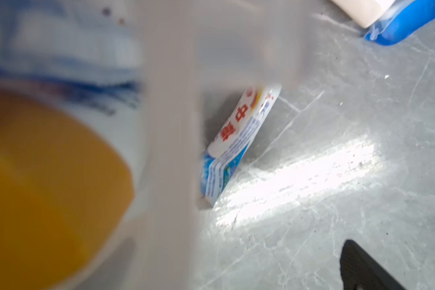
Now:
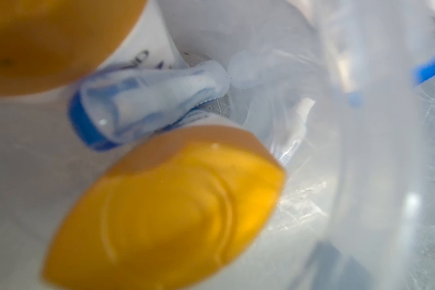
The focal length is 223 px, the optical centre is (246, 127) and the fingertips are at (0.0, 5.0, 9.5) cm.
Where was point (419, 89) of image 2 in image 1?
[415, 38]
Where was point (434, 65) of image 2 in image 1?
[430, 7]
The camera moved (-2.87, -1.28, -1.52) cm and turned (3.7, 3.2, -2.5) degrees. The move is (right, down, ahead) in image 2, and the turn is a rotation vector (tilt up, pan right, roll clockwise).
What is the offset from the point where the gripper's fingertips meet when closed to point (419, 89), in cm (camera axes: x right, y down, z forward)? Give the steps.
In image 1: (415, 38)
Lens distortion: small, but non-square pixels can throw off triangulation
Estimated depth: about 17.7 cm
Right of the camera: about 13.8 cm
Down from the camera: about -2.8 cm
From the fingertips = (right, down, depth) - fingertips = (13.8, -2.8, 17.7) - (0.0, 5.0, 9.5) = (13.8, -7.8, 8.2) cm
Would closing now pinch that exact spot? no
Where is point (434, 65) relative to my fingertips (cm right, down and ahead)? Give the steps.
In image 1: (430, 7)
Lens distortion: small, but non-square pixels can throw off triangulation
Estimated depth: about 16.0 cm
Right of the camera: about 13.6 cm
Down from the camera: about -4.2 cm
From the fingertips = (right, down, depth) - fingertips = (13.6, -4.2, 16.0) - (0.0, 5.0, 9.5) = (13.6, -9.2, 6.5) cm
Would closing now pinch that exact spot? no
